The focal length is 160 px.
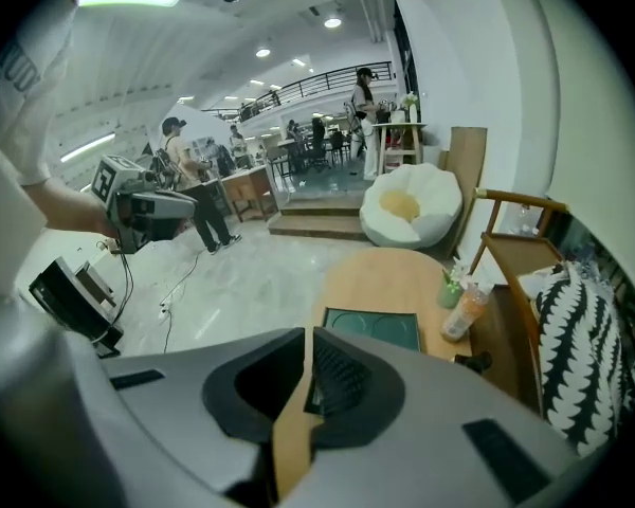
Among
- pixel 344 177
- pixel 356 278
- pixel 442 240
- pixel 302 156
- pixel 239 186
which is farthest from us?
pixel 302 156

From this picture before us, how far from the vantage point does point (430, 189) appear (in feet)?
3.784

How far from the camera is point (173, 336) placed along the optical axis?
0.953m

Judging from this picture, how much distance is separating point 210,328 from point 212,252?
1210mm

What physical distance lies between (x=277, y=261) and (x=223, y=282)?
0.572 metres

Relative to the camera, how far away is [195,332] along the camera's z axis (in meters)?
0.982

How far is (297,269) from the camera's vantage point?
1422mm

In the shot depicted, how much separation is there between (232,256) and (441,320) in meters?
1.927

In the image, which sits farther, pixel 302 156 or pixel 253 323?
pixel 302 156

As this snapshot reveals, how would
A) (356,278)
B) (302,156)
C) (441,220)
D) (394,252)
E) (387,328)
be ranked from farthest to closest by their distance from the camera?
(302,156) > (441,220) > (394,252) > (356,278) > (387,328)

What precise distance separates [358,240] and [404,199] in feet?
1.956

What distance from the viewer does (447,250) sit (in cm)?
114.9

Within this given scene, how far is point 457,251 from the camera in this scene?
1.080 m

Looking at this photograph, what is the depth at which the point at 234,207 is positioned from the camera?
2.388 m

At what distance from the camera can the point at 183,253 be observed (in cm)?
201.5

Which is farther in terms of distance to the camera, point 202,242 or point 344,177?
point 344,177

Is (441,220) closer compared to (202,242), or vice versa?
(441,220)

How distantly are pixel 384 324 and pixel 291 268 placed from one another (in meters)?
1.141

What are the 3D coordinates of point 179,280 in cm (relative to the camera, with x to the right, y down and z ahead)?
(-161.9, 33.0, 150.9)

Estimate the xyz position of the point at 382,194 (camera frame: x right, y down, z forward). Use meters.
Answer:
(0.632, -0.573, 1.442)

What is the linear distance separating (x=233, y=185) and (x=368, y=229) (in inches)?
78.44

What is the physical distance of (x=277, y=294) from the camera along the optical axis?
1221 millimetres

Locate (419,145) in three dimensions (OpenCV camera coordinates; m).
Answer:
(1.130, -1.170, 1.388)
